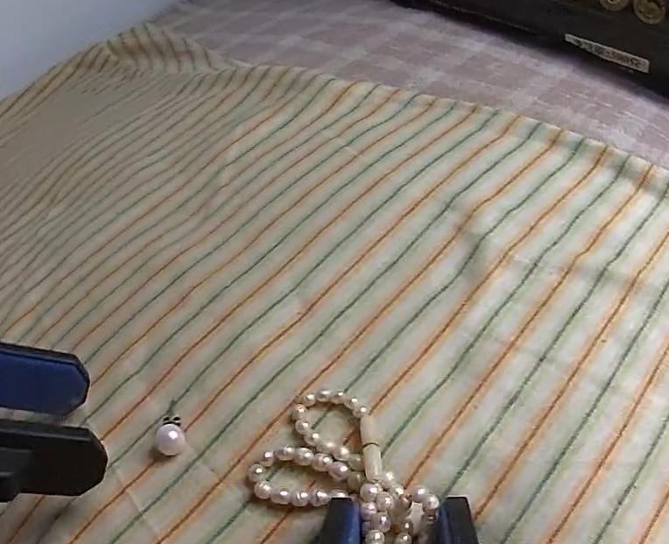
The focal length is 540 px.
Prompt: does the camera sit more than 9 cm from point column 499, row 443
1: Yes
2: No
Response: 1: Yes

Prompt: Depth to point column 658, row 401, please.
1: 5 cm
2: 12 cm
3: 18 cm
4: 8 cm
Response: 2: 12 cm

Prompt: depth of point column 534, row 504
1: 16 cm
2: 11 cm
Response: 2: 11 cm

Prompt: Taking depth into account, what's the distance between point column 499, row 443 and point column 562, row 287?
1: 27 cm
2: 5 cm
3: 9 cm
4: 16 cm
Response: 2: 5 cm

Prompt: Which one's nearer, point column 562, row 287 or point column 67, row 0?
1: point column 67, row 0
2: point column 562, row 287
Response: 2: point column 562, row 287

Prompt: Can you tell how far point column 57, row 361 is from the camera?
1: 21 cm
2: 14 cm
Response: 2: 14 cm

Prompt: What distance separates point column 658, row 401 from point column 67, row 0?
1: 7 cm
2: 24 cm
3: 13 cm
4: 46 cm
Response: 4: 46 cm

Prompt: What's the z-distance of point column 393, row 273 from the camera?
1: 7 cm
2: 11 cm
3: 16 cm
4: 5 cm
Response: 3: 16 cm

